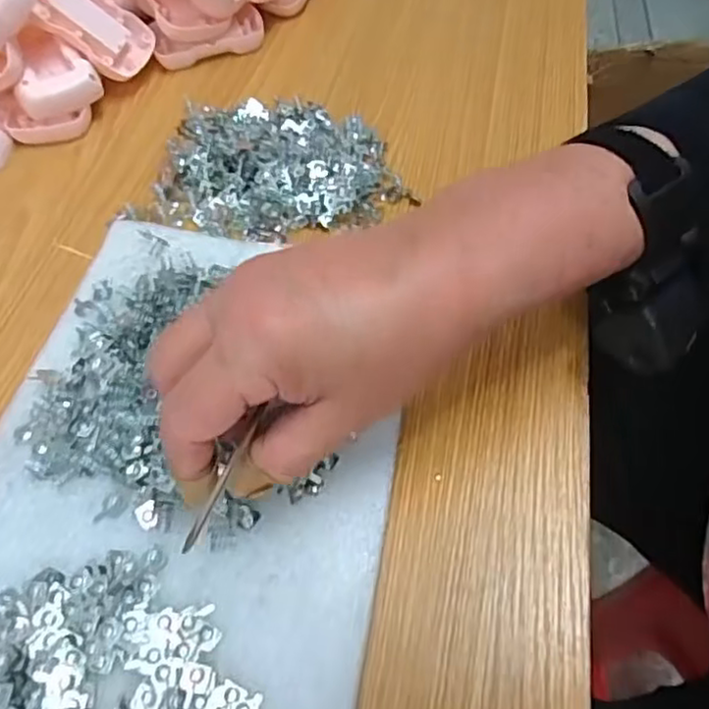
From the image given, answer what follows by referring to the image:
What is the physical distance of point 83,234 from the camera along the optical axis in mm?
412

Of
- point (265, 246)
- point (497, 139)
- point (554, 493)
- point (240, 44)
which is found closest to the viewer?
point (554, 493)

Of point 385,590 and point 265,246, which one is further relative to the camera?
point 265,246

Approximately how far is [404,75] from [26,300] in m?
0.299

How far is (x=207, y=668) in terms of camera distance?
267 mm

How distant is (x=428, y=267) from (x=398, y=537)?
0.121 m

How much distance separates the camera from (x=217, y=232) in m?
0.394

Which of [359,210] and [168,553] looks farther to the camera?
[359,210]

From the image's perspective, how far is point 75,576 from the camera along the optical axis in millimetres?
286

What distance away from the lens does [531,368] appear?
333mm

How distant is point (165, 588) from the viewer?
283 millimetres

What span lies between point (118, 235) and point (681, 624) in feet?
1.835

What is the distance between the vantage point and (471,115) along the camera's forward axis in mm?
446

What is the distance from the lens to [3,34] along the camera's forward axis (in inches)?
16.25

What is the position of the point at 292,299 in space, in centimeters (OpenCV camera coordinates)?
(-2.1, -2.0, 22.7)

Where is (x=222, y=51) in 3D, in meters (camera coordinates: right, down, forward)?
(-0.104, -0.241, 0.500)

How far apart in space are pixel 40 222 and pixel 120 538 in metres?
0.227

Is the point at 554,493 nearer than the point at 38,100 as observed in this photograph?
Yes

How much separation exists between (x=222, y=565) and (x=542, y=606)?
129 mm

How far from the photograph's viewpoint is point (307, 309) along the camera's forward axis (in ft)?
0.747

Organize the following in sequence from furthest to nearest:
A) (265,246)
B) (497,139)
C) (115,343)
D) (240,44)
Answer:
1. (240,44)
2. (497,139)
3. (265,246)
4. (115,343)

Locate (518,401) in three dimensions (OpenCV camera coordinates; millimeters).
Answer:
(80, 20, 325)

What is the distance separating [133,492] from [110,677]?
0.069 metres
